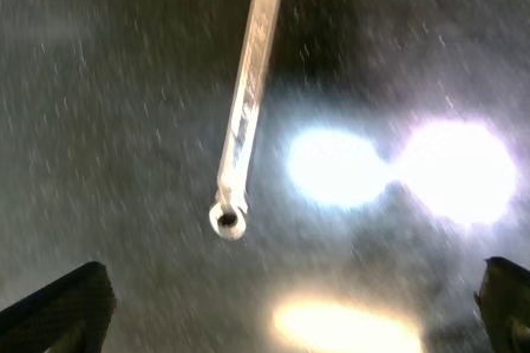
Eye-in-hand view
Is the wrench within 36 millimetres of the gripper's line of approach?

nope

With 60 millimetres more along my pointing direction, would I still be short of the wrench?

yep

